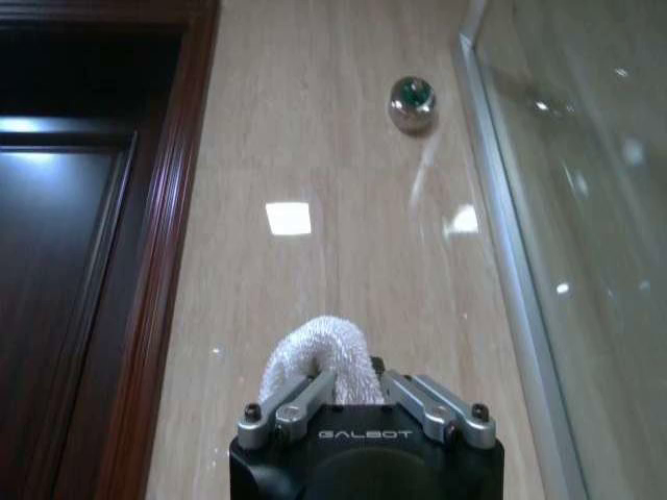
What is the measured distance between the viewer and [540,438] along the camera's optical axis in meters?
0.425

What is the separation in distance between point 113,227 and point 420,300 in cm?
58.3

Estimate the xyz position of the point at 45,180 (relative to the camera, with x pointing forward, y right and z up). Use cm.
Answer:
(68.5, -59.3, 11.9)

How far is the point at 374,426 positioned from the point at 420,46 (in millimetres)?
724

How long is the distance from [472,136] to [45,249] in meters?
0.806

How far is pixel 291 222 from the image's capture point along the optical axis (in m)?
0.555

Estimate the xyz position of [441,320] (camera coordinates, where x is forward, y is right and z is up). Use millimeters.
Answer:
(497, 153, -68)

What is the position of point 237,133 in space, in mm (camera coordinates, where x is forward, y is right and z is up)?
(620, -183, 171)

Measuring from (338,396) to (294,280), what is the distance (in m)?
0.354

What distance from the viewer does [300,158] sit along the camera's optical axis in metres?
0.601

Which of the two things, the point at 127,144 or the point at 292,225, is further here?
the point at 127,144

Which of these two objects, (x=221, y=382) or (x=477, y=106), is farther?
(x=477, y=106)

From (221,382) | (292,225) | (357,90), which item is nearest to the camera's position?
(221,382)

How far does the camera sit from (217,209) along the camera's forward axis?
1.842 ft

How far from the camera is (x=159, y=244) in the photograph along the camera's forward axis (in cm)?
52.5

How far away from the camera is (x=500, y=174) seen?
569 millimetres

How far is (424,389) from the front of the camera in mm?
161

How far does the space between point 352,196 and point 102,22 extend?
59.1 centimetres

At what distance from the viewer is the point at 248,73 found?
678mm

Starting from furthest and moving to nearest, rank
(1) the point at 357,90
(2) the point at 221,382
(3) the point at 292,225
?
(1) the point at 357,90 → (3) the point at 292,225 → (2) the point at 221,382

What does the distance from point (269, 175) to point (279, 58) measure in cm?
22.8

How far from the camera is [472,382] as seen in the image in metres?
0.464

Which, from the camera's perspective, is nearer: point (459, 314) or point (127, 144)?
point (459, 314)
